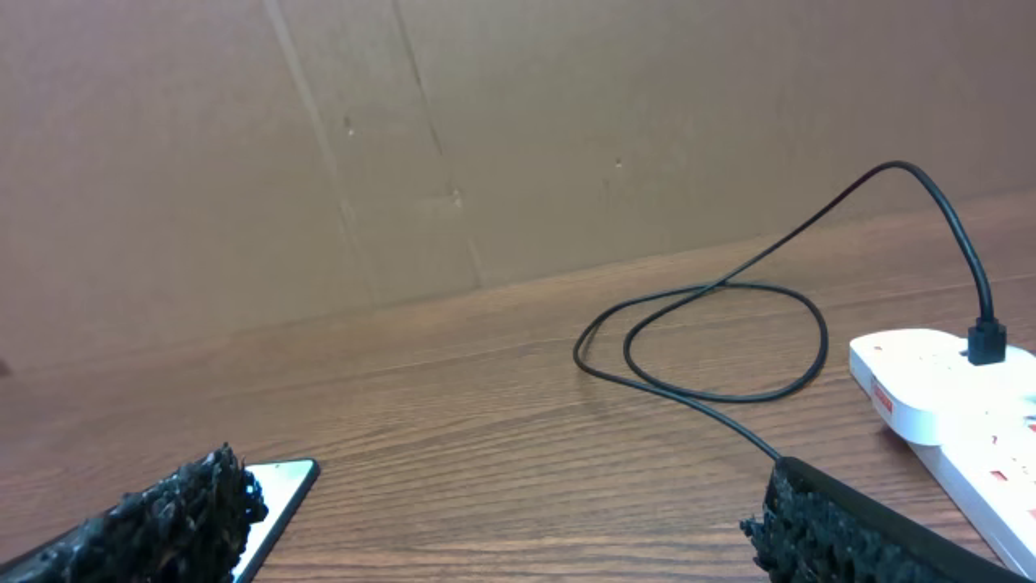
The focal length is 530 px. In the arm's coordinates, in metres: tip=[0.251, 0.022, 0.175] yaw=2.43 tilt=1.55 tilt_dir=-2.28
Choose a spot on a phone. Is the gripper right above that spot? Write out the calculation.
Phone: at (285, 478)
Spot straight below the gripper: below the image
Offset right in the image: about -0.231 m
Offset up in the image: about 0.231 m
Image right, in the arm's axes = (cos(yaw), sin(yaw)) = (cos(2.43), sin(2.43)) = (-0.757, 0.653)
Image up, in the arm's axes = (-sin(yaw), cos(yaw)) = (-0.653, -0.757)
Move = offset right * image right + offset up * image up = -0.231 * (-0.757, 0.653) + 0.231 * (-0.653, -0.757) = (0.024, -0.326) m
Target = tip + move = (0.251, 0.022) + (0.024, -0.326) = (0.275, -0.304) m
Length of the move = sqrt(0.024^2 + (-0.326)^2) = 0.327 m
Lined up (within 0.02 m)? 0.327 >= 0.02, so no
